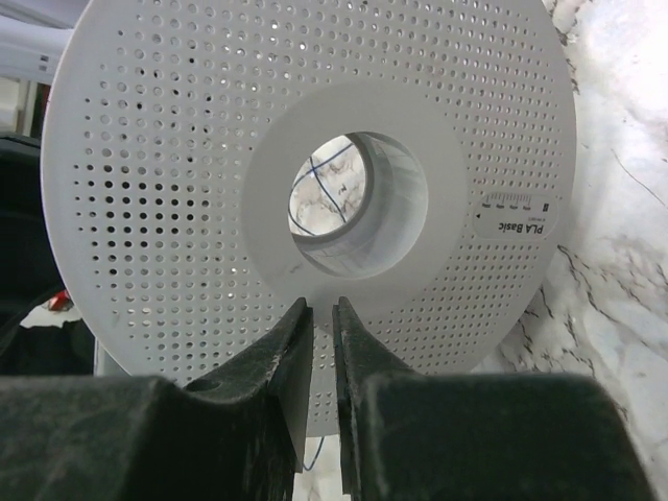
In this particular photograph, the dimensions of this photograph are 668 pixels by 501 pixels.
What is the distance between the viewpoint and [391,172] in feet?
0.556

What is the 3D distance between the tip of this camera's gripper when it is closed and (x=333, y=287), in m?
0.009

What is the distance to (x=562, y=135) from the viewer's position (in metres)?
0.166

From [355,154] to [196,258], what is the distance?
222 mm

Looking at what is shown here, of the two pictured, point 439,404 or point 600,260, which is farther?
point 600,260

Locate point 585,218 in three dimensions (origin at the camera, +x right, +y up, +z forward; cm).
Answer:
(12.2, 1.7, 19.9)

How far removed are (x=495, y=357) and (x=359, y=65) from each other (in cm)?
17.1

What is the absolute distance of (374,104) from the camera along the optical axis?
5.38 inches

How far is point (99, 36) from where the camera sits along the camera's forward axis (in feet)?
0.354

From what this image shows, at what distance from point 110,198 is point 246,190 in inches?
1.58

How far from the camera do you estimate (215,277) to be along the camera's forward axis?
13.6 cm

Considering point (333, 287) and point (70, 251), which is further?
point (333, 287)

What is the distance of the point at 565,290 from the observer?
0.664 ft

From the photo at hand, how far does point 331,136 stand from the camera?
13.7 cm

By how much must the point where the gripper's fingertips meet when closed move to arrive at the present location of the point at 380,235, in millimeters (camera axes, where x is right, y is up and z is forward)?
(24, 27, 25)

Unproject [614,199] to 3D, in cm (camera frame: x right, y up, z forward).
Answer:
(13.0, 2.5, 19.1)

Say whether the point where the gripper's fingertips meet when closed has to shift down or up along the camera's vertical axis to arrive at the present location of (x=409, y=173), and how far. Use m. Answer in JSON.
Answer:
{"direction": "up", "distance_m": 0.050}

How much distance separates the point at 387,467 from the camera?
3.0 cm

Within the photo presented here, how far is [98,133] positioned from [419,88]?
101 millimetres

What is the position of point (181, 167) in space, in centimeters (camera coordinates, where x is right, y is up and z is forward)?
(-4.7, 2.6, 12.3)

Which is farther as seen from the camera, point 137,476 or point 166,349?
point 166,349

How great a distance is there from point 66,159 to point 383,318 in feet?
0.393

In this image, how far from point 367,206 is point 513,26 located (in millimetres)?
88

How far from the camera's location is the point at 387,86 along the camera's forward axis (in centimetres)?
13.6

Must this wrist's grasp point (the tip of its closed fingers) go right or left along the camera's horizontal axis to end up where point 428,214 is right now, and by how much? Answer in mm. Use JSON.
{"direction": "right", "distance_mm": 41}

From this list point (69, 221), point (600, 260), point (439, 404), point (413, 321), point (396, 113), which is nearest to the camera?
point (439, 404)

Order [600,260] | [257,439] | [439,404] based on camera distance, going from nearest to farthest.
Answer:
[439,404], [257,439], [600,260]
